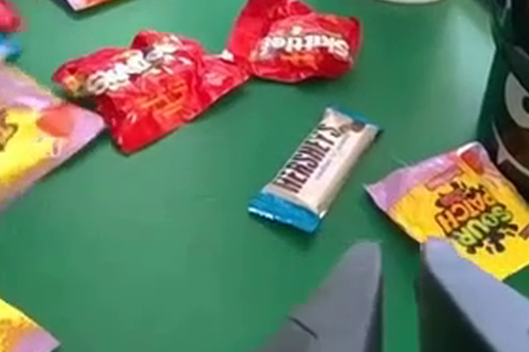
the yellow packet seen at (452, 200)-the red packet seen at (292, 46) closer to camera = The yellow packet
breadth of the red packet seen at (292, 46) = 76 millimetres
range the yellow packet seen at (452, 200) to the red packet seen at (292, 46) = 138 millimetres
